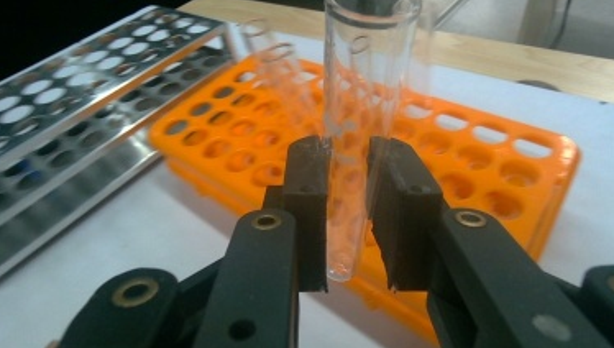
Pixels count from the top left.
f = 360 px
How far does point x=453, y=150 lie from the point of view of this shot, in mm? A rough figure will do.
Depth: 190 millimeters.
Depth reading at point x=160, y=135, in mm? A rough figure will do.
Close to 246 millimeters.
Does the camera see point x=2, y=202 at a greater distance than point x=258, y=268? (Y/N)
Y
Distance of point x=278, y=319 from the lens, in mm? A rough figure will do.
About 51 millimeters.
Is point x=600, y=220 nearer than 100 millimeters to the camera or not? (Y/N)
N
Looking at this photo, what's the depth of point x=366, y=266, in mm? A rough figure will do.
It's roughly 157 millimeters from the lens.
Estimate the distance that separates point x=258, y=268 and point x=453, y=150. Answer in mm. A rough figure will do.
I'd say 159 millimeters.
